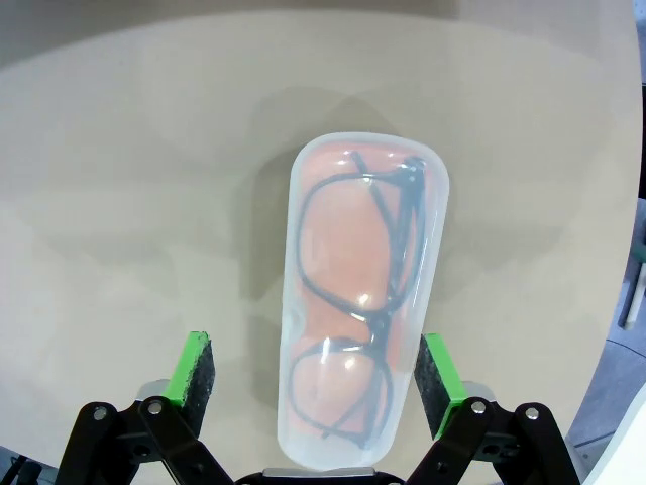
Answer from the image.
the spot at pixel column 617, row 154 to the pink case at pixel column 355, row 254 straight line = 161 mm
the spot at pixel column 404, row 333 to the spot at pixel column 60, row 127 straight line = 203 mm
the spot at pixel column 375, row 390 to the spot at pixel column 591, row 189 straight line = 159 mm
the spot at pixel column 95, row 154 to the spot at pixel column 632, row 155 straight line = 290 mm
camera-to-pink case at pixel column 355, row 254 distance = 157 mm
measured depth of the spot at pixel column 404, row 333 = 170 mm
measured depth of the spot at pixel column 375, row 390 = 176 mm
